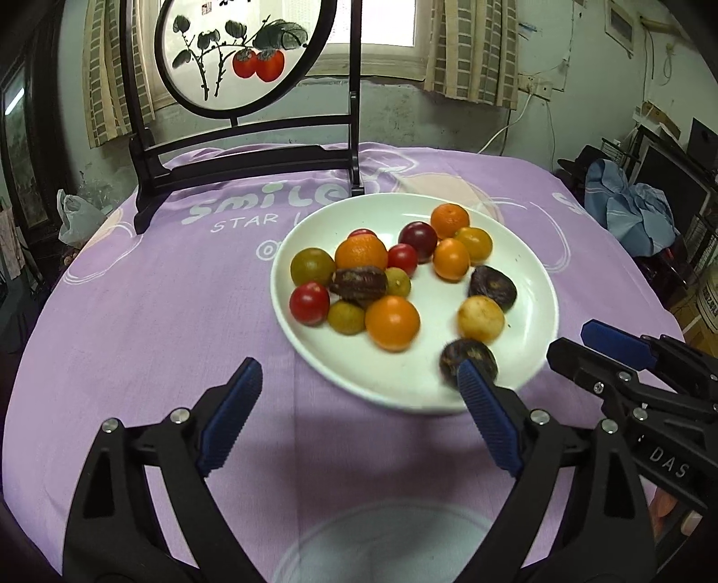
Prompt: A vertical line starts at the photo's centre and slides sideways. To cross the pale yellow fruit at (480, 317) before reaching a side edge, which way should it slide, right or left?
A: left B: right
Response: B

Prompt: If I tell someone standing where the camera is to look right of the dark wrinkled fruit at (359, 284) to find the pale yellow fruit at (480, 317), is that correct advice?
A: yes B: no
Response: A

